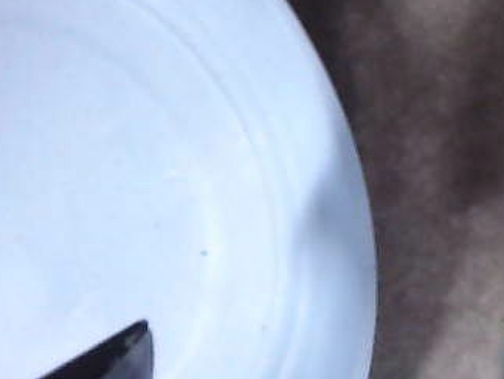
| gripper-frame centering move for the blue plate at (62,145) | left by 6.8 cm, then up by 2.3 cm |
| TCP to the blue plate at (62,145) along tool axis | 5.3 cm |
